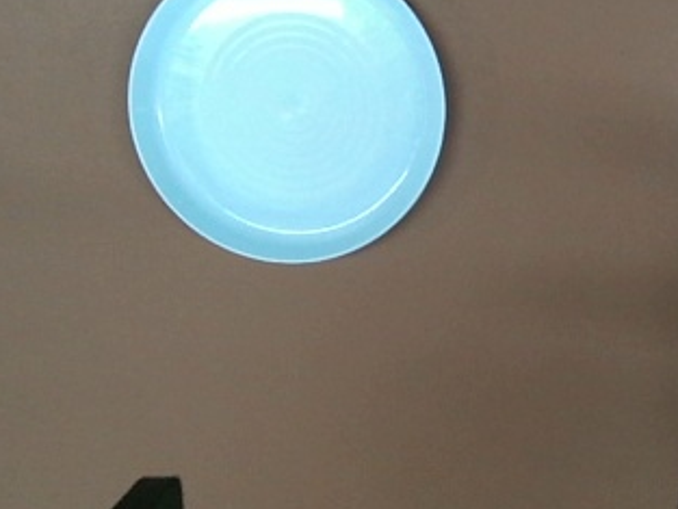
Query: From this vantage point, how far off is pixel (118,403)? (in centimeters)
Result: Approximately 58.1 cm
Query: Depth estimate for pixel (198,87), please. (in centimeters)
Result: Approximately 51.7 cm
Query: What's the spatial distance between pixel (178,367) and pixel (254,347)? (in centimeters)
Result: Approximately 5.1 cm
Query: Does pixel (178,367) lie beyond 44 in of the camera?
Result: Nope
